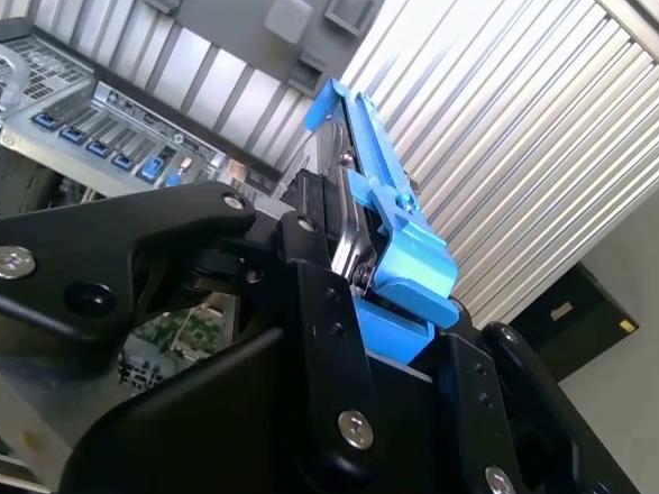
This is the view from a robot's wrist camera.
Roughly how far is pixel (79, 313) from pixel (629, 337) in the actual scene? -> 1526 millimeters.
Quick one: pixel (154, 334) or pixel (303, 208), which is farther out from the camera? -> Pixel (154, 334).
Depth order question: does pixel (248, 40) come after pixel (629, 337) going away from the camera? -> Nope.
Farther one, pixel (79, 313) or pixel (460, 148)? -> Pixel (460, 148).
I'm wondering how far pixel (460, 148) is from pixel (303, 208). -> 437 millimeters.
please estimate depth for pixel (51, 125) -> 329 millimeters.
Give the 3D distance separating pixel (51, 125) and pixel (154, 334). -> 352 millimeters.
